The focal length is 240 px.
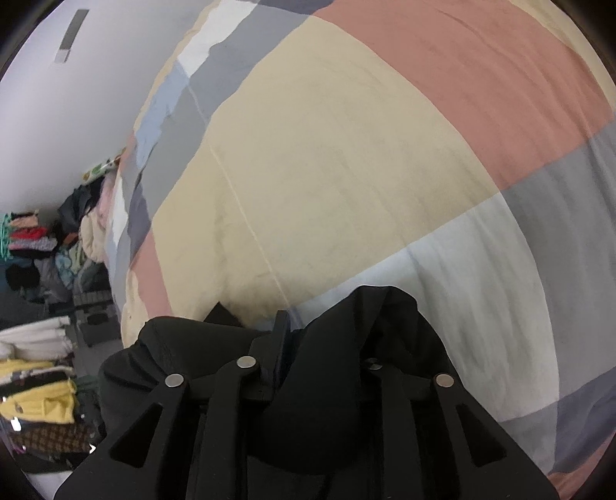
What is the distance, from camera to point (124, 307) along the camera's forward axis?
546mm

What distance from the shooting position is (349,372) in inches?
3.02

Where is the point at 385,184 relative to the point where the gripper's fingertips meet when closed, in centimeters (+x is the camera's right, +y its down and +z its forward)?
(4.7, -8.0, 0.3)

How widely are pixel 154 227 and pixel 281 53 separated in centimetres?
32.8

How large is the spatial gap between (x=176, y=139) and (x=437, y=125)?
1.093 ft

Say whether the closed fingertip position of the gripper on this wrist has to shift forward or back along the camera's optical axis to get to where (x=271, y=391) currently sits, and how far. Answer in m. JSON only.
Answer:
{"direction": "back", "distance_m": 0.057}

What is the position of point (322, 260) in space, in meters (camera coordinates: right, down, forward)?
(0.011, 0.003, 0.164)

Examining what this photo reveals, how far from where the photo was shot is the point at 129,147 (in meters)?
0.45

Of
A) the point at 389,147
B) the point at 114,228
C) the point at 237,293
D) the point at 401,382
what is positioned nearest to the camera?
the point at 401,382

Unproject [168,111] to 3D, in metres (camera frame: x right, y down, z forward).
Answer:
(-0.237, -0.249, 0.300)

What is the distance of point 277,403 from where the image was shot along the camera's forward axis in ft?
0.22

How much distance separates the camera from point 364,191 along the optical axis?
0.462ft

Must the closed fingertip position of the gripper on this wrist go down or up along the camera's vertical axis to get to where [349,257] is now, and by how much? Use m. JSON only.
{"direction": "up", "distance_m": 0.035}

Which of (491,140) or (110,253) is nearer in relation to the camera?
(491,140)

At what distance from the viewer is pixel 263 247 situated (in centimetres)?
19.6

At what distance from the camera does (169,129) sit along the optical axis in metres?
0.29

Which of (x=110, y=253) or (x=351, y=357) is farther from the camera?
(x=110, y=253)

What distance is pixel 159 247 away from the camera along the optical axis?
13.08 inches

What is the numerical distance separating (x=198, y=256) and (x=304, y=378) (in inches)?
8.94

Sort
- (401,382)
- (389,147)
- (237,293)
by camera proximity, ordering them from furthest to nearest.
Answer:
(237,293)
(389,147)
(401,382)

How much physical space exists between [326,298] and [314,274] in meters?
0.02

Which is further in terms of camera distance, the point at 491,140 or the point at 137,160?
the point at 137,160

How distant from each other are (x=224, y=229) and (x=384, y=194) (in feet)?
0.52

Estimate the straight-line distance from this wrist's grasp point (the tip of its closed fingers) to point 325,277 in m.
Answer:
0.04

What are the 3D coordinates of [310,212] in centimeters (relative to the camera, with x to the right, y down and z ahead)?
(0.3, -3.1, 16.6)

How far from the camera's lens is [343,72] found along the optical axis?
13.4 cm

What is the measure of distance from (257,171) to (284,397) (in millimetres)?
175
